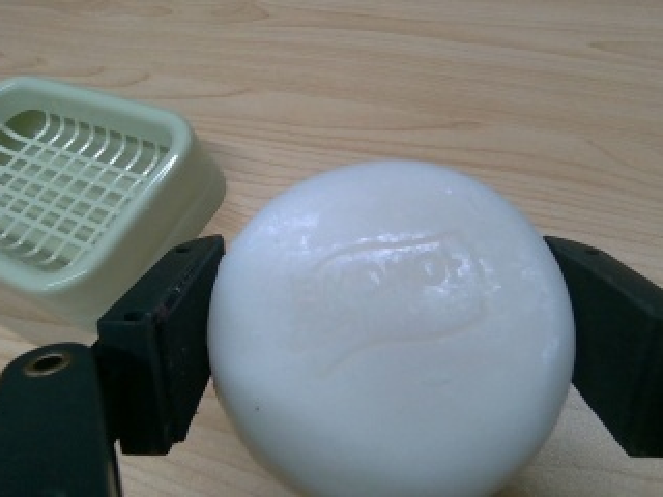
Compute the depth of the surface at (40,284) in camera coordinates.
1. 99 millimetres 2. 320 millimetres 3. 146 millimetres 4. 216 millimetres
3
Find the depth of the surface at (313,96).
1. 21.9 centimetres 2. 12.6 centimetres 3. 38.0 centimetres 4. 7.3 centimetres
1
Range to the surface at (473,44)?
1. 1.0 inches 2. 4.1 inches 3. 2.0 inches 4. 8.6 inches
4
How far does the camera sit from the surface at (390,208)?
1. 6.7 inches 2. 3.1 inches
2
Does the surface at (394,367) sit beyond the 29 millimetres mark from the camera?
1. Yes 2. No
1
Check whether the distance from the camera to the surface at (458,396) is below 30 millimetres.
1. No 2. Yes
1
